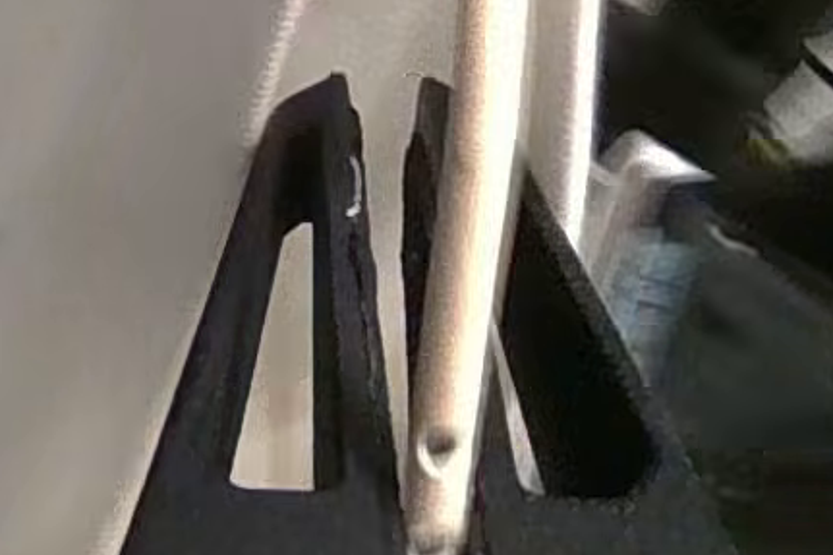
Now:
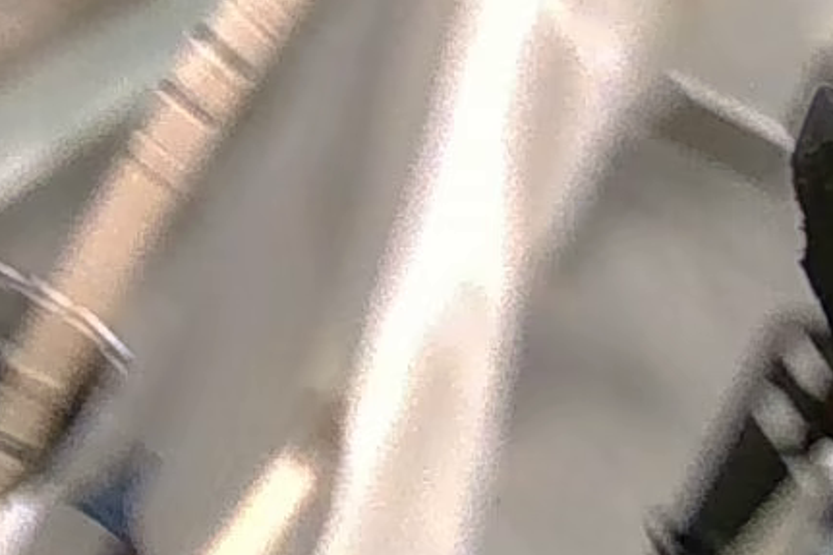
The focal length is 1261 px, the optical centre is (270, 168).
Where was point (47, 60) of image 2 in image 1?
out of view
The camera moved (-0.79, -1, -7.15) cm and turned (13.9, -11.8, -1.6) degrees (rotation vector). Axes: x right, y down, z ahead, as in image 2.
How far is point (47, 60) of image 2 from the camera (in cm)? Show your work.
Same point in image 1: out of view, so can't triangulate
Depth by eye ~ 122.8 cm
